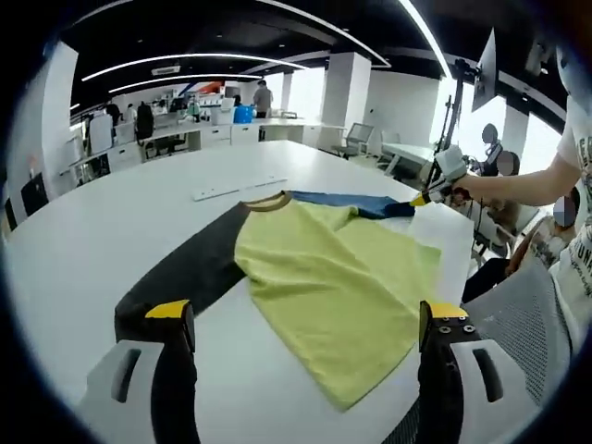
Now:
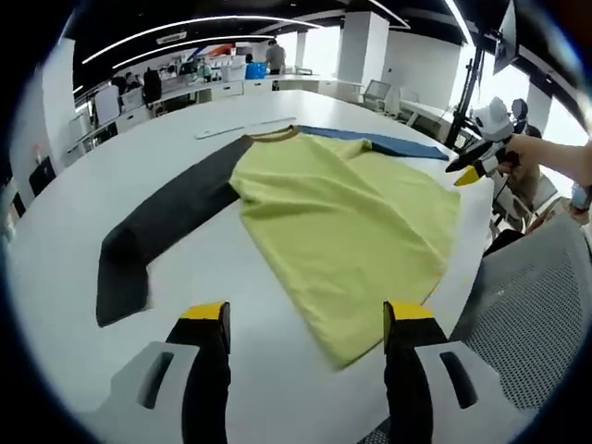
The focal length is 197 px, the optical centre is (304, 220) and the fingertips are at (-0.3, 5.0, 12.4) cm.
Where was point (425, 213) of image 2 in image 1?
[407, 278]
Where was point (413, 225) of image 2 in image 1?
[396, 294]
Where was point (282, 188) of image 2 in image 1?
[283, 266]
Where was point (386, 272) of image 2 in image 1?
[375, 337]
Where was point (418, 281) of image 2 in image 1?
[402, 340]
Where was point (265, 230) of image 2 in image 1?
[274, 310]
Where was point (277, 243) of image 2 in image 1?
[285, 321]
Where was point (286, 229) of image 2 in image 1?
[292, 308]
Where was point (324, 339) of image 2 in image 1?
[330, 392]
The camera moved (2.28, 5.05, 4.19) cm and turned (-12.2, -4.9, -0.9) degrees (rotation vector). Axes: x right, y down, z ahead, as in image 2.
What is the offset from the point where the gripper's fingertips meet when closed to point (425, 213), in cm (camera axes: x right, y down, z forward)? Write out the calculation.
Match in image 1: (407, 278)
Lens distortion: too large to triangulate
Depth ≈ 25.0 cm
Right of the camera ≈ 17.9 cm
Down from the camera ≈ -1.1 cm
Offset = (right, down, depth) − fingertips = (17.9, -1.1, 25.0) − (-0.3, 5.0, 12.4) = (18.2, -6.1, 12.6) cm
Between the fingers? no
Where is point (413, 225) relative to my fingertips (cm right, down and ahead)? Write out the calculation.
Match in image 1: (396, 294)
Lens distortion: too large to triangulate
Depth ≈ 22.8 cm
Right of the camera ≈ 14.1 cm
Down from the camera ≈ 0.6 cm
Offset = (right, down, depth) − fingertips = (14.1, 0.6, 22.8) − (-0.3, 5.0, 12.4) = (14.4, -4.4, 10.4) cm
Between the fingers? no
